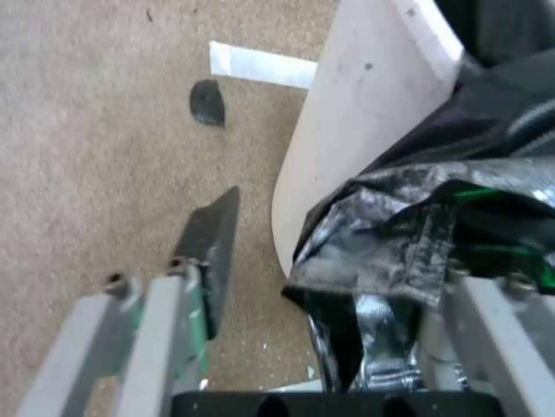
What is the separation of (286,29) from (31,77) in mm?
372

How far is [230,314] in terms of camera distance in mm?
314

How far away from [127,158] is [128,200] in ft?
0.131

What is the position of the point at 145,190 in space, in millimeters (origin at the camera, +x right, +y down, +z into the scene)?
(-150, -16, 325)

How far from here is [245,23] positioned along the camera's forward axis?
472 millimetres

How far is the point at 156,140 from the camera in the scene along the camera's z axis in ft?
1.144

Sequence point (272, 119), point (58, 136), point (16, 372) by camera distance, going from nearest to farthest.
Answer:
point (16, 372)
point (58, 136)
point (272, 119)

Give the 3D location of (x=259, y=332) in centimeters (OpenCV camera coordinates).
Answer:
(-2.0, 10.4, 31.8)

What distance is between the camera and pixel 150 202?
0.322m

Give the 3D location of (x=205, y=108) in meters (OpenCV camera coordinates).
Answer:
(-0.098, -0.104, 0.388)

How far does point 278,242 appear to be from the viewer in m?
0.336

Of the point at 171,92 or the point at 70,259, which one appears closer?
the point at 70,259

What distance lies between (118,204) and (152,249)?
0.179 feet

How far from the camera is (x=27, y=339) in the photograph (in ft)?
0.809

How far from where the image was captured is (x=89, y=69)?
0.348 metres

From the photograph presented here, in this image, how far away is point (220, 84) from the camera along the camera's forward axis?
0.411 metres

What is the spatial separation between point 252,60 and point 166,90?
0.142 metres

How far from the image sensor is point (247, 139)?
1.299 ft

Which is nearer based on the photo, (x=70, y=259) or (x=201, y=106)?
(x=70, y=259)

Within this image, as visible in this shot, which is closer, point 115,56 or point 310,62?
point 115,56

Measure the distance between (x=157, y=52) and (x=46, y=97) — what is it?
13.8cm

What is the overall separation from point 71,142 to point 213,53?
0.210 meters

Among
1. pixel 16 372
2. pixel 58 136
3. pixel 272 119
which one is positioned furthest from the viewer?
pixel 272 119
